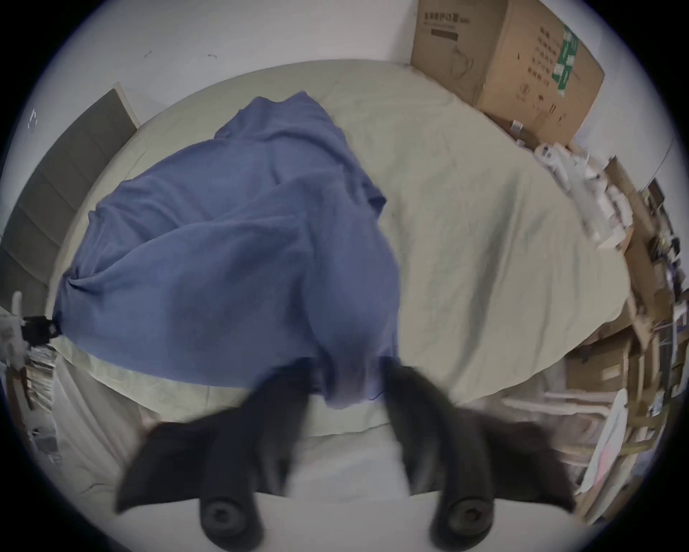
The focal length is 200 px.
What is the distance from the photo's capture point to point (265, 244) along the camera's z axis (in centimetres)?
20.8

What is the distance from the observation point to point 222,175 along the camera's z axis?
26.1 centimetres

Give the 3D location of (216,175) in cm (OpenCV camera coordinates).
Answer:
(-20.5, -16.1, 26.0)

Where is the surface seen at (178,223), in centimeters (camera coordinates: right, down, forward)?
(-24.1, -7.7, 22.6)

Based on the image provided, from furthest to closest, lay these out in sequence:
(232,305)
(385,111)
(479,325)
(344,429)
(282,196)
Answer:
(385,111)
(282,196)
(232,305)
(479,325)
(344,429)

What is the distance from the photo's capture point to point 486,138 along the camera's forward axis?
288 millimetres

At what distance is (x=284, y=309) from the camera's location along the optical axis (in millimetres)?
186

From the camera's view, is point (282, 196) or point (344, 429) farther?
point (282, 196)

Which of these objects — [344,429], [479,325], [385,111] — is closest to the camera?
[344,429]

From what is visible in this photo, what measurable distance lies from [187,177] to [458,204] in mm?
417

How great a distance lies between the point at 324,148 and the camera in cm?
28.4

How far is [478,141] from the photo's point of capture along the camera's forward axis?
0.277 meters

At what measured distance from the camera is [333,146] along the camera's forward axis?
282 millimetres

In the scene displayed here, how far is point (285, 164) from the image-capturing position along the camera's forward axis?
271mm

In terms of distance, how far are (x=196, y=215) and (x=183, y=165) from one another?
15.8 cm

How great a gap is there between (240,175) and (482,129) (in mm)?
497

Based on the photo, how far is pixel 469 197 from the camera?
8.46 inches

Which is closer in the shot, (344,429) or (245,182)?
(344,429)

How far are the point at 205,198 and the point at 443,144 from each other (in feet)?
1.241

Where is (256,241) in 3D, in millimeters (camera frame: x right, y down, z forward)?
(-95, -38, 207)

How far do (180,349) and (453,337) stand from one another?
26.9 cm

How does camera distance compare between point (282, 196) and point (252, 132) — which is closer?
point (282, 196)

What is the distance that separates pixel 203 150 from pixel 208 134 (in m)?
0.051
